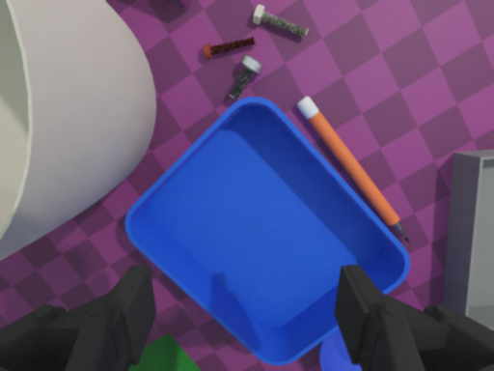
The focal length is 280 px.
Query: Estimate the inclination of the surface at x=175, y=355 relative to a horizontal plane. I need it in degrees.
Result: 90
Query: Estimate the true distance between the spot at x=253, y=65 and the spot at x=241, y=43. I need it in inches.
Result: 0.7
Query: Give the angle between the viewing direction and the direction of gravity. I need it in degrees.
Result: 14
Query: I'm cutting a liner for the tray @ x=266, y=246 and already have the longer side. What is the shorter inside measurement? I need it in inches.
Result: 4.7
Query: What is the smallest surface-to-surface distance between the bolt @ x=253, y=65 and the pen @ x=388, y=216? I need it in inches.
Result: 1.2
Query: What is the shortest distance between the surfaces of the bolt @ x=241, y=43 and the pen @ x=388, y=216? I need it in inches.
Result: 1.8
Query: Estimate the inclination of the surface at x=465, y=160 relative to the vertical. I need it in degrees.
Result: 0
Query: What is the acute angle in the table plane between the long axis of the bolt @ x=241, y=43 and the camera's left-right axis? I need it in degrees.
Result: 12
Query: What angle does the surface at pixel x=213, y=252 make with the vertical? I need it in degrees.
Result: 90
